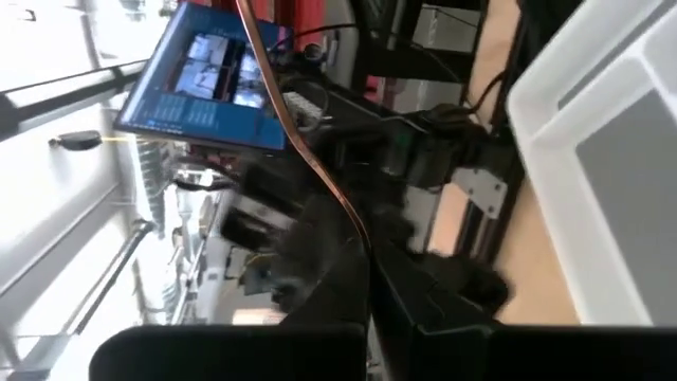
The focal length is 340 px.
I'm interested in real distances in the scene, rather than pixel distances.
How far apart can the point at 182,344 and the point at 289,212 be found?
0.171 metres

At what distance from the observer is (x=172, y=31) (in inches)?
42.81

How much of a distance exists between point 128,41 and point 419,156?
4285mm

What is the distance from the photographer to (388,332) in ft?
0.280

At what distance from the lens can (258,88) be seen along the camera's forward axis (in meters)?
1.025

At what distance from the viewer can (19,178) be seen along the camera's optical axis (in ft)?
9.125

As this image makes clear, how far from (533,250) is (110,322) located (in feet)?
13.634

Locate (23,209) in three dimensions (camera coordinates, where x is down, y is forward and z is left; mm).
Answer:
(127, 2828, 2647)

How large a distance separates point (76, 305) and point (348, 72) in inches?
149.01

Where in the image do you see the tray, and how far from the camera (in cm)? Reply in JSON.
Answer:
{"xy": [603, 159], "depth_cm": 30.7}

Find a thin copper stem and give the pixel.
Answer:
(308, 159)

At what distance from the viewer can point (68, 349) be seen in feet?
8.669

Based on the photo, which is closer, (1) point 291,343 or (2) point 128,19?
(1) point 291,343

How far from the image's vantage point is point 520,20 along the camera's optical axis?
1.311 feet

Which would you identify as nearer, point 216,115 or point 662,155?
point 662,155

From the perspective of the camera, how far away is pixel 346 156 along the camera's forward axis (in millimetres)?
315

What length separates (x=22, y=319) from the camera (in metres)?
2.786

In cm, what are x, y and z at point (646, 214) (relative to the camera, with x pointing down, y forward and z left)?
(1.6, 26.9, -24.3)

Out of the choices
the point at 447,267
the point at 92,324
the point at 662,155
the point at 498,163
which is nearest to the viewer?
the point at 447,267
